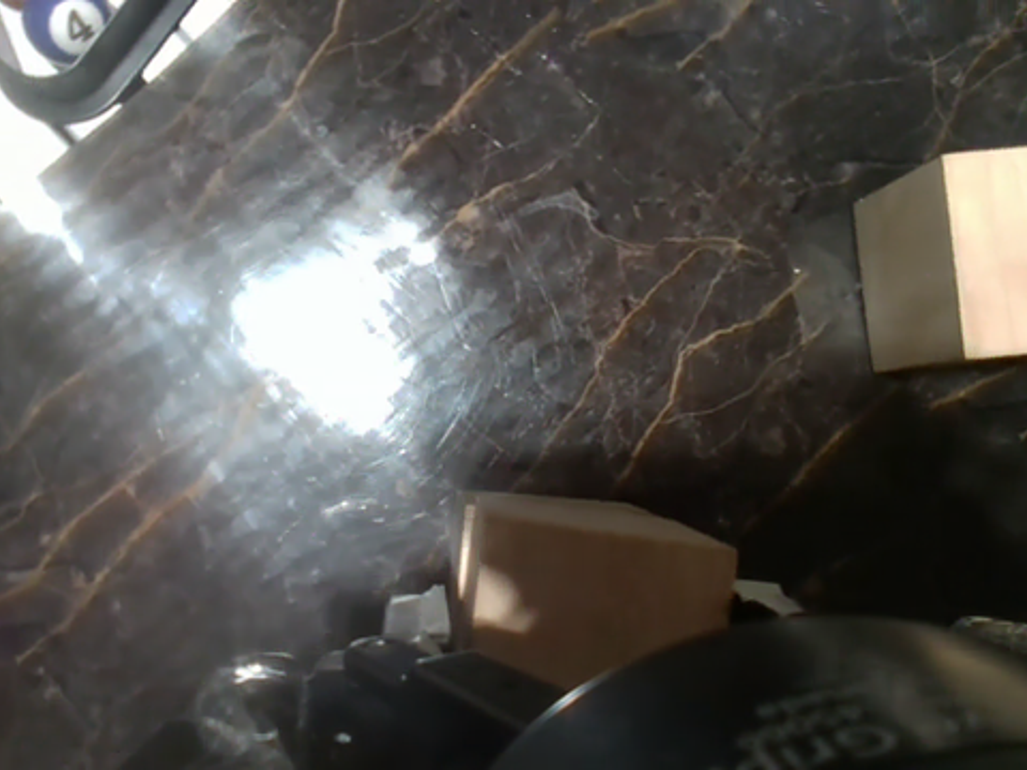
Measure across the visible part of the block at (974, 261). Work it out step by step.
Actual size ≈ 5.0 cm
Edges: (962, 152), (986, 358)
Apparent size = √((986 − 962)² + (358 − 152)²) = 207 px
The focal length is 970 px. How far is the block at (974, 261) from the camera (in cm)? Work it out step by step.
Depth = focal length × actual size ÷ apparent size = 970 × 5.0 ÷ 207 = 23.4 cm
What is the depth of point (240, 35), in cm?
28.7
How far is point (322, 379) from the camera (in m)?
0.283
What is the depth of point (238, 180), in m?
0.285
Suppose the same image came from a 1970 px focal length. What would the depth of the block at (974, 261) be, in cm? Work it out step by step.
Depth = focal length × actual size ÷ apparent size = 1970 × 5.0 ÷ 207 = 47.6 cm
